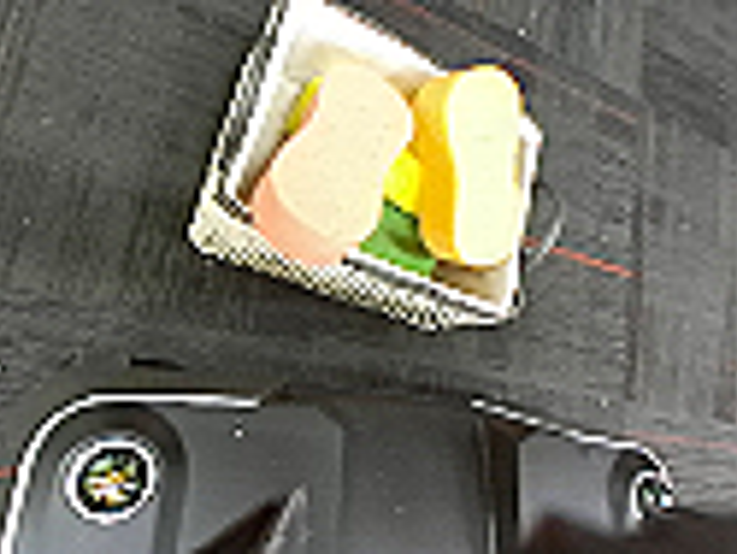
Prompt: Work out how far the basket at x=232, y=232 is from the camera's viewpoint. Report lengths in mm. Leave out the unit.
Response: 581

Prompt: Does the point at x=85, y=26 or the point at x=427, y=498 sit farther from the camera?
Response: point at x=85, y=26

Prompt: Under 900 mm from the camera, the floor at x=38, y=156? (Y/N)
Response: Y.

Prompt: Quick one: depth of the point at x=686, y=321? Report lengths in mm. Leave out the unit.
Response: 1090

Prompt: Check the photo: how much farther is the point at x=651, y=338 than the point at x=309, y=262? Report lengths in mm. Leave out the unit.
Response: 504

